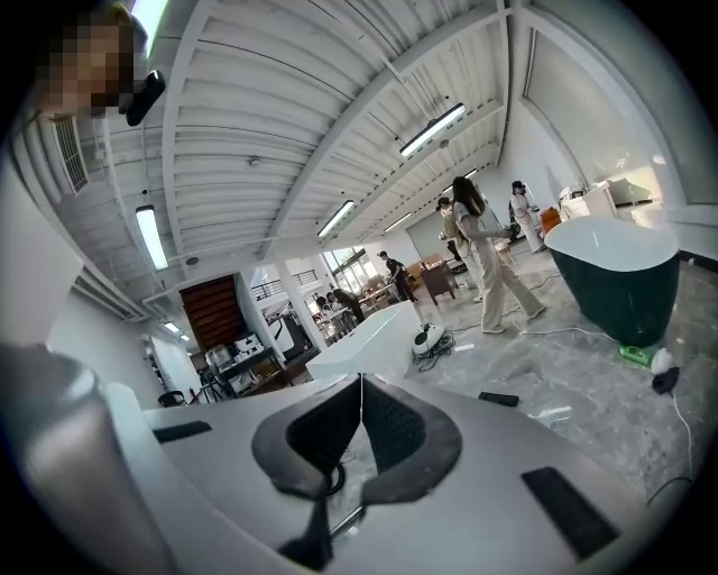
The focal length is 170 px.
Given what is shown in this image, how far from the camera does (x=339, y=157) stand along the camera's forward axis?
215.1cm

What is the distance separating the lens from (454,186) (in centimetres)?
129.3

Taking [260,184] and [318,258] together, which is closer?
[260,184]

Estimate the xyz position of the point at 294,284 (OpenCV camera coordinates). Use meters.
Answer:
(-1.642, -0.150, 3.952)

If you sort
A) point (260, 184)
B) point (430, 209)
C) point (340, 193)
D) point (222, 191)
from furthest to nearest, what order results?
point (430, 209) > point (340, 193) > point (260, 184) > point (222, 191)

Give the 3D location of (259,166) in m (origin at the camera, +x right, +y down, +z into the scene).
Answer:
(-1.256, -1.524, 1.618)

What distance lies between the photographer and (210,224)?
1.93m

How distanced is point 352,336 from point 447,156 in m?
4.50

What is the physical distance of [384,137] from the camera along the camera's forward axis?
2.07 meters

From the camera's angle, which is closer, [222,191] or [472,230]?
[472,230]

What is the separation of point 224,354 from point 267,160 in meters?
4.04

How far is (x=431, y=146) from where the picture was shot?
2.48 metres

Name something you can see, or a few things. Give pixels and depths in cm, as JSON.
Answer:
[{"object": "nozzle", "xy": [498, 399], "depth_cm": 75.4}]

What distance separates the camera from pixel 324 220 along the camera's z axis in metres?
3.82

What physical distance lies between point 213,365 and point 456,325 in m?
4.79

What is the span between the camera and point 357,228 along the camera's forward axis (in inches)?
186.41

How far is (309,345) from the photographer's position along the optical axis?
13.162 ft

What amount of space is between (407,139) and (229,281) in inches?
188.91
